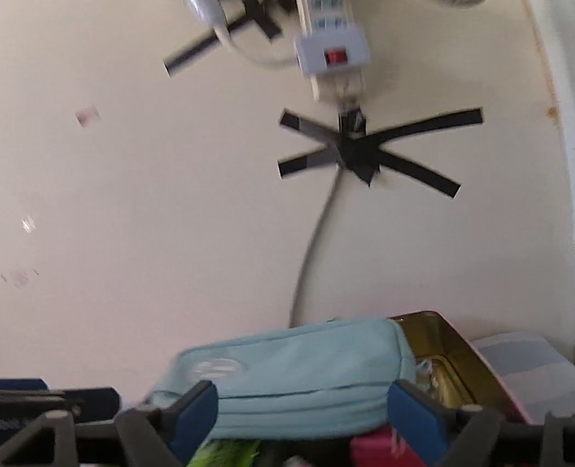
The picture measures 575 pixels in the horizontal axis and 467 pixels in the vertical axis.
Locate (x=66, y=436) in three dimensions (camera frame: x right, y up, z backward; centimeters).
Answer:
(-4.8, -4.1, -7.0)

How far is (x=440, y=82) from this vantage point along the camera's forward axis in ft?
1.279

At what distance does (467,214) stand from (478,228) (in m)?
0.019

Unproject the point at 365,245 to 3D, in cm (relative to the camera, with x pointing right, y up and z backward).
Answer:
(8.3, -1.1, -42.8)

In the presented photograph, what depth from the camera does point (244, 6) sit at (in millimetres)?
400

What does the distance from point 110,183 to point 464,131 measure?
40.3cm

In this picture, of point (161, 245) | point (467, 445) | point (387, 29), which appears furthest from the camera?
point (161, 245)

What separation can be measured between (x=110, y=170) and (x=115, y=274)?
12.7 cm

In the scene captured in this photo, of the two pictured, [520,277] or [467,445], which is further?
[520,277]

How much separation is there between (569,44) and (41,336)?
760mm

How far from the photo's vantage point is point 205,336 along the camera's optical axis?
0.470 m

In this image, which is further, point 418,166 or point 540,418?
point 418,166

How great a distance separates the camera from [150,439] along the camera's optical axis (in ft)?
0.244

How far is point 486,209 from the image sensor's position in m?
0.403

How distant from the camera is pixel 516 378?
0.286 meters

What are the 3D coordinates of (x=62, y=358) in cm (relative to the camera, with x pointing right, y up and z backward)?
(-33.3, -16.9, -51.1)

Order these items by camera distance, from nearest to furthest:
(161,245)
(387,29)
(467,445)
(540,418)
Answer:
(467,445) < (540,418) < (387,29) < (161,245)

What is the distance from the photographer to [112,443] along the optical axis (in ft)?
0.252

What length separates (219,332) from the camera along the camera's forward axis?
1.532ft

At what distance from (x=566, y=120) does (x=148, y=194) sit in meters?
0.460

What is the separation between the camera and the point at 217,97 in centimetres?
42.4

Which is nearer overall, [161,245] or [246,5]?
[246,5]

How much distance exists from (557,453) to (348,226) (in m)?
0.373
